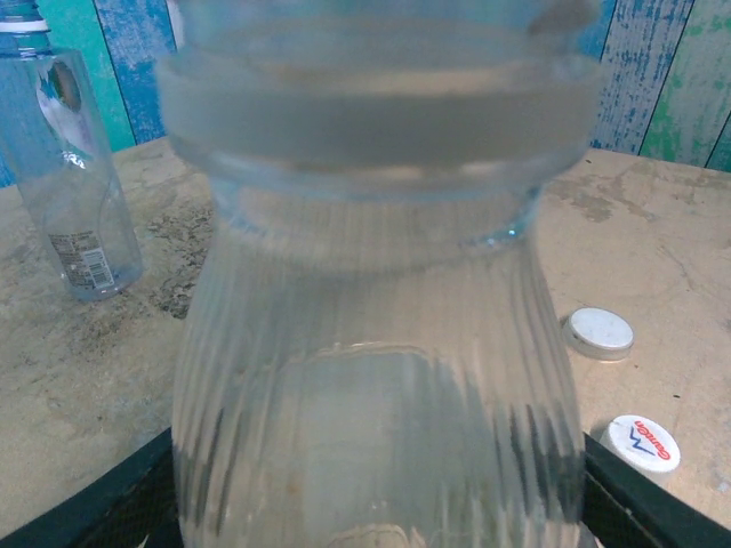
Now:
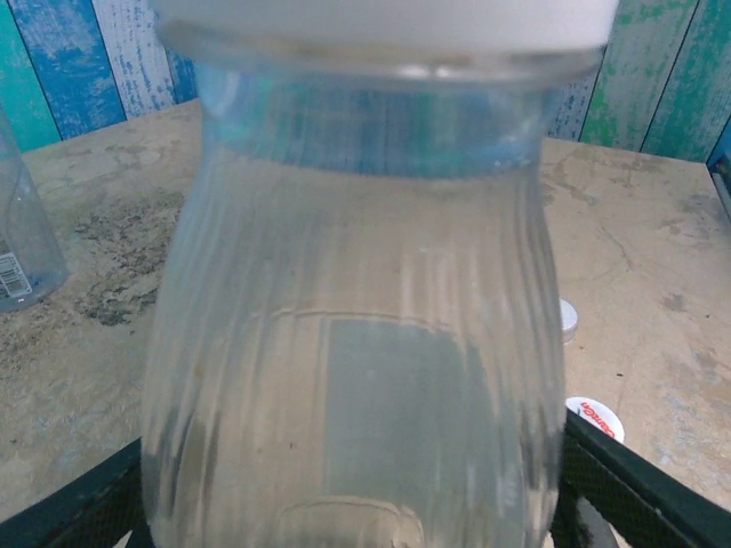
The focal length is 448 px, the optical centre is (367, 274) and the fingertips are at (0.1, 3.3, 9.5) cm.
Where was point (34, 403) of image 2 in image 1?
[116, 385]
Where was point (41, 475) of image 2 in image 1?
[123, 449]
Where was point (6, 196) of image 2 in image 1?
[98, 197]
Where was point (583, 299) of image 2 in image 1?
[639, 317]
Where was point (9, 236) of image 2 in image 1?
[99, 233]
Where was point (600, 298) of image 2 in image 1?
[657, 317]
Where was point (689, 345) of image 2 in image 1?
out of view
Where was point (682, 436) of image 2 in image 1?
out of view
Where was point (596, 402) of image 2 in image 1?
[651, 422]
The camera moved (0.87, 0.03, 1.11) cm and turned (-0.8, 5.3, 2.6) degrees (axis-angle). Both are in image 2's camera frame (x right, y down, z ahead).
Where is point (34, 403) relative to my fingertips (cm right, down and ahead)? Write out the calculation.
In image 1: (116, 385)
Lens distortion: small
With the camera's turn undone = (116, 385) rotated by (0.8, -5.3, -2.6) degrees = (65, 398)
Disparity in x = 65 - 34 = 31 px
Pixels from centre = 65 - 367 = -302 px
Depth = (focal length × move right - pixels from centre × move ahead) / disparity = (448 × 0.87 - (-302) × 1.11) / 31 = (389.76 - (-335.22)) / 31 = 724.98 / 31 = 23.4 cm
Right of the camera ≈ -17.7 cm
Down from the camera ≈ 6.8 cm
From the fingertips = (right, down, depth) - fingertips = (-17.7, 6.8, 23.4) - (0.1, 3.3, 9.5) = (-17.8, 3.5, 13.9) cm
If I closed now, would that point be between the fingertips? no
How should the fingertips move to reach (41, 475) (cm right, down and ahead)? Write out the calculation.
In image 1: (123, 449)
Lens distortion: small
With the camera's turn undone = (123, 449) rotated by (0.8, -5.3, -2.6) degrees = (77, 464)
Disparity in x = 77 - 41 = 36 px
Pixels from centre = 77 - 367 = -290 px
Depth = (focal length × move right - pixels from centre × move ahead) / disparity = (448 × 0.87 - (-290) × 1.11) / 36 = (389.76 - (-321.9)) / 36 = 711.66 / 36 = 19.8 cm
Right of the camera ≈ -14.6 cm
Down from the camera ≈ 9.0 cm
From the fingertips = (right, down, depth) - fingertips = (-14.6, 9.0, 19.8) - (0.1, 3.3, 9.5) = (-14.7, 5.7, 10.3) cm
If I closed now, would that point be between the fingertips? no
